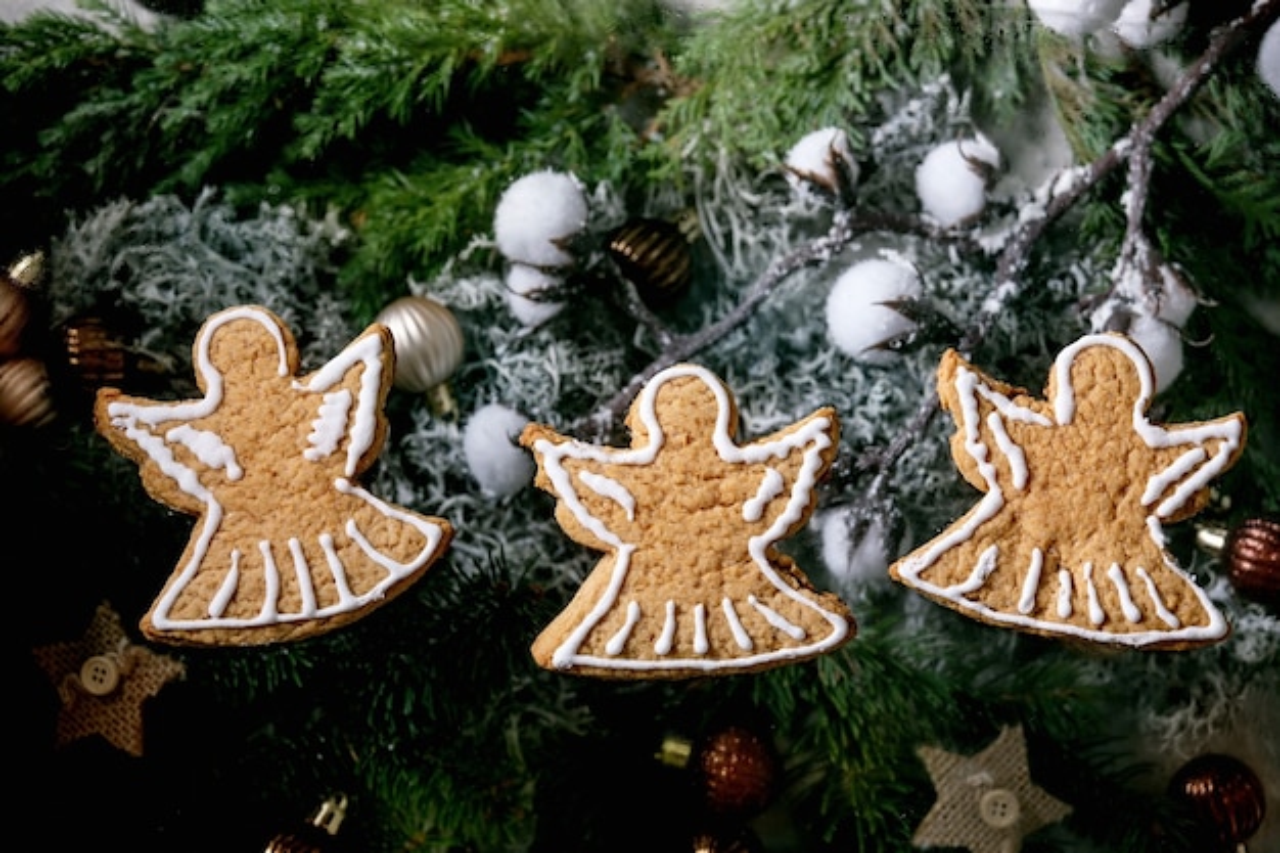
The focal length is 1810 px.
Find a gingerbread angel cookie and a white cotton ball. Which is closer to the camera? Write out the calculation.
Gingerbread angel cookie: at (270, 487), depth ≈ 47.4 cm
White cotton ball: at (867, 309), depth ≈ 53.8 cm
Depths: 47.4 < 53.8
Closer to the camera: gingerbread angel cookie
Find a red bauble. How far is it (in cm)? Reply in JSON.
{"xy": [1221, 798], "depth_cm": 55.1}
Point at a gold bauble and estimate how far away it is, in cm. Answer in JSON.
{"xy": [424, 342], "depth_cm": 55.1}
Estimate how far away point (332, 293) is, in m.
0.585
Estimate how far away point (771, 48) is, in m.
0.569
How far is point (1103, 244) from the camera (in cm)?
56.6
